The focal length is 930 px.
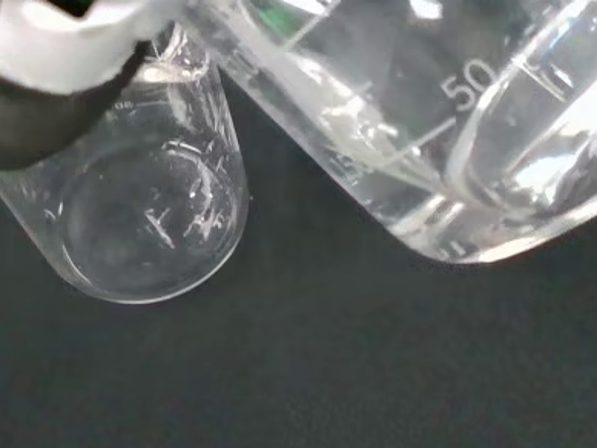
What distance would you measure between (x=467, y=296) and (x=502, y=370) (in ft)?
0.077

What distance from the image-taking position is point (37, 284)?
27.8 cm

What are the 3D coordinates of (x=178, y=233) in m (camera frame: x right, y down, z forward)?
(-0.036, 0.003, 0.279)

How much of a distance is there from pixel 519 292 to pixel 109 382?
0.117m

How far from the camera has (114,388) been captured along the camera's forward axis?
0.848 feet

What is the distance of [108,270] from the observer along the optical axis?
0.276 m

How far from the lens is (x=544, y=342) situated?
256 mm

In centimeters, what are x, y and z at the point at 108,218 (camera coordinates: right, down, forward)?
(-5.7, -0.2, 27.9)

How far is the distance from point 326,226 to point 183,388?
6.5cm

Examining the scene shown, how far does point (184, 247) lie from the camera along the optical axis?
0.277 m

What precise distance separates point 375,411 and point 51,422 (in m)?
0.089

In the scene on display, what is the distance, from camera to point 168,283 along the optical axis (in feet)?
0.896

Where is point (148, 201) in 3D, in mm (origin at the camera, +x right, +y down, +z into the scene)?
(-45, -7, 278)

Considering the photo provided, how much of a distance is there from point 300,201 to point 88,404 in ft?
0.286

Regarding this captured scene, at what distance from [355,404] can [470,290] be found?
0.047 meters

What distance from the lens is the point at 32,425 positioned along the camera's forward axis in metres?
0.254

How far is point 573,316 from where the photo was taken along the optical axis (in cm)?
26.0

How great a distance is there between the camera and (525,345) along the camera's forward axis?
256 millimetres
